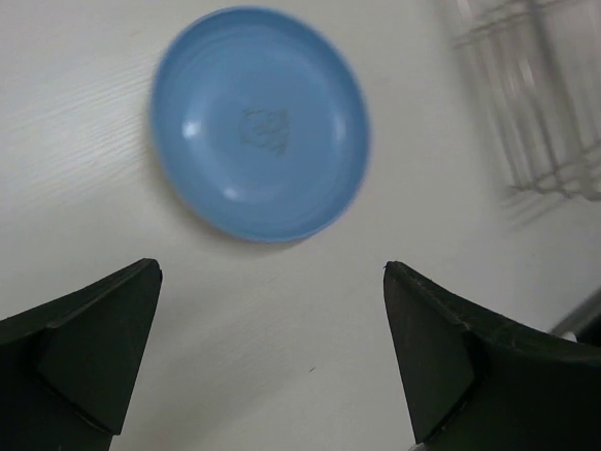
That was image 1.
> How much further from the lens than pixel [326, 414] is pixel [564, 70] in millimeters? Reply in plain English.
Something like 140 mm.
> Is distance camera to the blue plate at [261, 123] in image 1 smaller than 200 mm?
nope
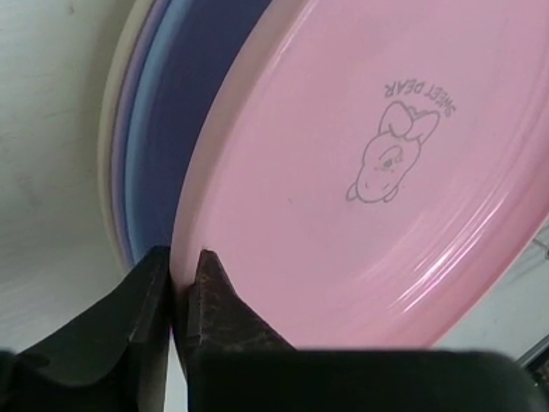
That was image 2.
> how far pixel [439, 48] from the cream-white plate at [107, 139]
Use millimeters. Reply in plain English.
102 mm or so.
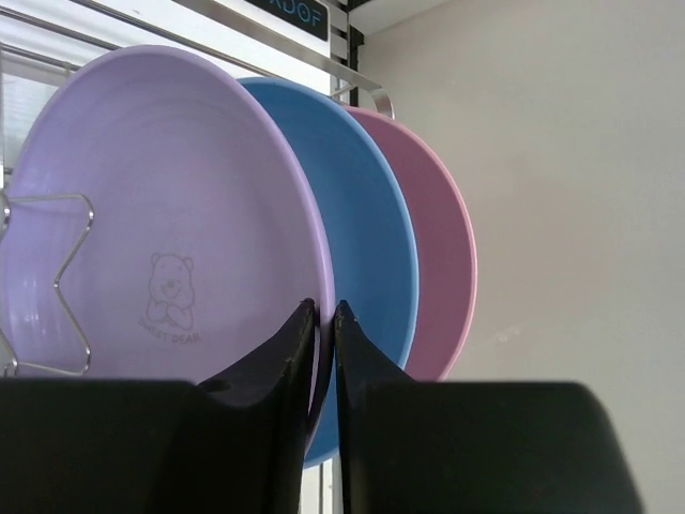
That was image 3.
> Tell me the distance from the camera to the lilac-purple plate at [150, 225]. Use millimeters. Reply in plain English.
Close to 184 mm.
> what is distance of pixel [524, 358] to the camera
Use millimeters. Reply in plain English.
404 mm from the camera.
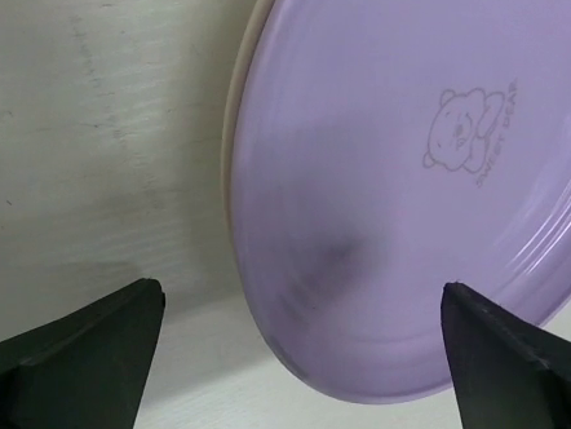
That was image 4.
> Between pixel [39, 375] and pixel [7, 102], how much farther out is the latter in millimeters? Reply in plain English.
Depth difference is 36 mm.
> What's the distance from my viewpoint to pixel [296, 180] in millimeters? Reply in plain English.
It's 152 mm away.
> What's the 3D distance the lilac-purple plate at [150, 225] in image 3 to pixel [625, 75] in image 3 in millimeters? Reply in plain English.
I'd say 378 mm.
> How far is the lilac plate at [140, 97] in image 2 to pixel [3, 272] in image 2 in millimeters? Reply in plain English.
About 78 mm, straight-line.
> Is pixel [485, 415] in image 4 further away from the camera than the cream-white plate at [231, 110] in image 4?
nope
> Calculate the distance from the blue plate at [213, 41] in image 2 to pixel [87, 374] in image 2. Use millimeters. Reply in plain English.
~133 mm
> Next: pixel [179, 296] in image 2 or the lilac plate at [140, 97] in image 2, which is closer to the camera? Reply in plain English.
Pixel [179, 296] in image 2 is nearer the lens.
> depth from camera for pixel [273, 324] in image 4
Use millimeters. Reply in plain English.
It's about 150 mm away.
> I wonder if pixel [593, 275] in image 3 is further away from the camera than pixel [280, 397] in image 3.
yep
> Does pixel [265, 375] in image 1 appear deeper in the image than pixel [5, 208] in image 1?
yep
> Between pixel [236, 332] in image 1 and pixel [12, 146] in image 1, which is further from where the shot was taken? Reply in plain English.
Pixel [236, 332] in image 1, it's more distant.
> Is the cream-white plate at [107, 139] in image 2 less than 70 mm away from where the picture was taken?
nope
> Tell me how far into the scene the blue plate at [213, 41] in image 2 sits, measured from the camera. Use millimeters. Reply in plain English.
That's 176 mm.
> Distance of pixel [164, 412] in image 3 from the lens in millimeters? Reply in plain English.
Roughly 36 mm.
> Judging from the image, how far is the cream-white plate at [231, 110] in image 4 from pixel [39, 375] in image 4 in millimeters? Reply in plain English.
Roughly 71 mm in a straight line.
